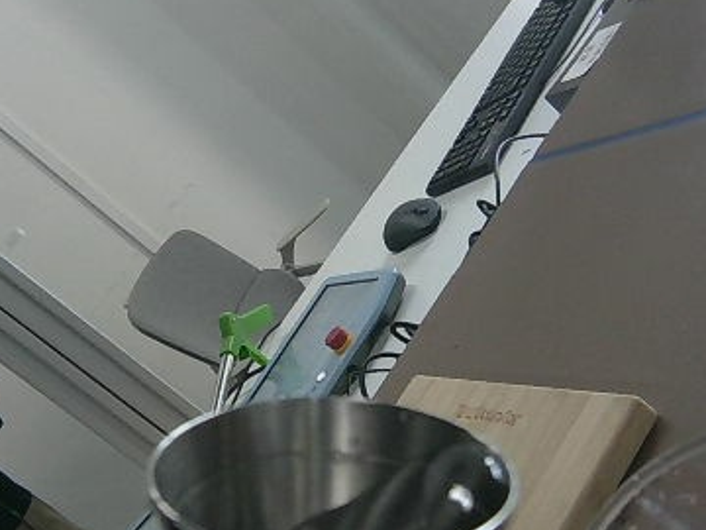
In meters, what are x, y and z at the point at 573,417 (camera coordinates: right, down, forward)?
(0.122, 0.085, 0.521)

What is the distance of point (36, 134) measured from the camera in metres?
2.501

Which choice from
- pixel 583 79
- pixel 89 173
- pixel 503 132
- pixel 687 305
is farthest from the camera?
pixel 89 173

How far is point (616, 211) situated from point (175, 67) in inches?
87.02

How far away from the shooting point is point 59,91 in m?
2.540

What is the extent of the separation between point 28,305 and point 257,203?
2.150 m

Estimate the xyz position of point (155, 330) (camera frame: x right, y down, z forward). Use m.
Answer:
(-0.436, 0.145, 1.986)

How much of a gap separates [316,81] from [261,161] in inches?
12.60

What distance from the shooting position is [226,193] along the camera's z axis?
2734 millimetres

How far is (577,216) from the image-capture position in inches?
28.37

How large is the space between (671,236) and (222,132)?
2.255 metres

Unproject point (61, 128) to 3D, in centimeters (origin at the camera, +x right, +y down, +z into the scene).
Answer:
(-82.6, -38.9, 253.4)

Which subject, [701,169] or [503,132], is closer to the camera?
[701,169]

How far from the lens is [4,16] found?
2491 millimetres

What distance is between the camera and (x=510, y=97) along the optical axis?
1292mm

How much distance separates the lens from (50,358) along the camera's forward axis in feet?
2.103

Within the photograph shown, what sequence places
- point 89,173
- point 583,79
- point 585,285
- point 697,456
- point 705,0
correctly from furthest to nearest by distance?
point 89,173 > point 583,79 > point 705,0 > point 585,285 > point 697,456

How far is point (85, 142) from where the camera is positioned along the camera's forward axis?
256.1cm

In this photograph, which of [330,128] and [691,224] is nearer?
[691,224]

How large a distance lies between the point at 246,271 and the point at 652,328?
1809 mm

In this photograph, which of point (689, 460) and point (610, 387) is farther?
point (610, 387)

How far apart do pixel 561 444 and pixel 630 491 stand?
0.052 metres

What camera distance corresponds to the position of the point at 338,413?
217mm
